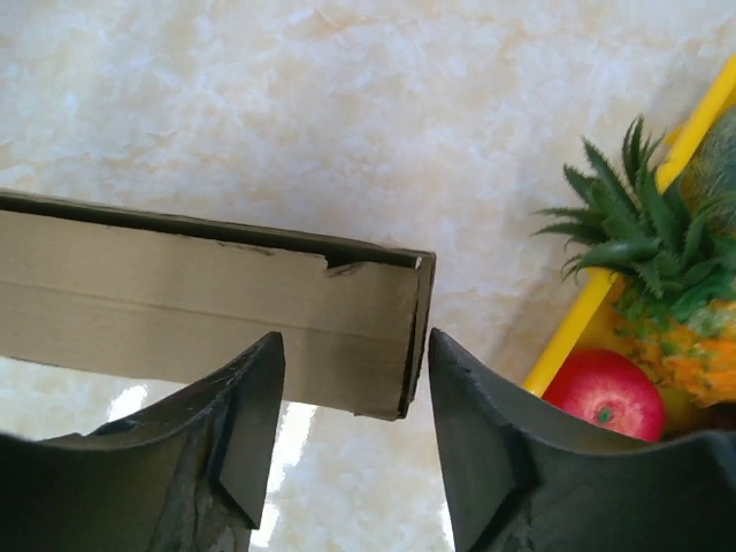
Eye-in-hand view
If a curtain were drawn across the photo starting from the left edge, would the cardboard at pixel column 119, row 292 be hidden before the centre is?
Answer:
yes
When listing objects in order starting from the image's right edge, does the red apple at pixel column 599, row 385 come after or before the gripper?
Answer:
before
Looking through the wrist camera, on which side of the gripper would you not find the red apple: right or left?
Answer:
left
